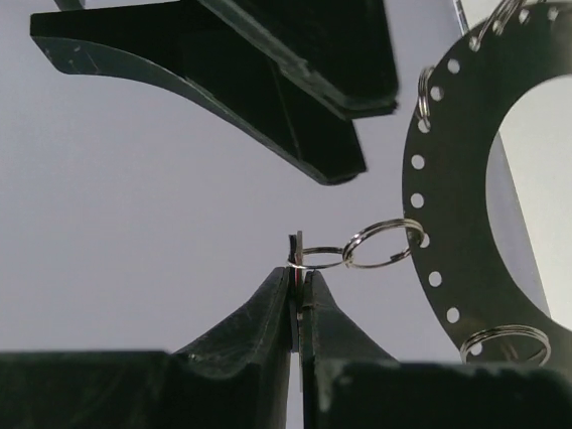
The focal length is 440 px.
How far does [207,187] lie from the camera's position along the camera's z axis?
2.239 feet

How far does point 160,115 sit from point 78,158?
0.468ft

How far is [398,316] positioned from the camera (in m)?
0.63

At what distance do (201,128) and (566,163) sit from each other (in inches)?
20.81

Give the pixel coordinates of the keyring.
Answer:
[423, 97]

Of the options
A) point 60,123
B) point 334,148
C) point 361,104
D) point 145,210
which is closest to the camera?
point 361,104

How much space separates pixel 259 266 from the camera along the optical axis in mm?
645

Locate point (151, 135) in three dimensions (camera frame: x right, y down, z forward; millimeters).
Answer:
(-212, -125, 710)

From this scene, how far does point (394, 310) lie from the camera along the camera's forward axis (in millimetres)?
631

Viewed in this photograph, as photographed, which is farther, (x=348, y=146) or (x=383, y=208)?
(x=383, y=208)

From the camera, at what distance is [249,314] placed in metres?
0.10

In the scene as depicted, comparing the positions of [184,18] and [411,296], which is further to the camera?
[411,296]

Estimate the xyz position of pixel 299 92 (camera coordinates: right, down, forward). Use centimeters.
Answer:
(0.5, -4.0, 14.5)

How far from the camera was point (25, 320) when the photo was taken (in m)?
0.62

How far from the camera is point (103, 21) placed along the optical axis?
0.501 feet

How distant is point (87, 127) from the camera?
0.71m

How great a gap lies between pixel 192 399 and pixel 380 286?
625 millimetres

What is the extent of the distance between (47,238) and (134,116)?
0.750 feet
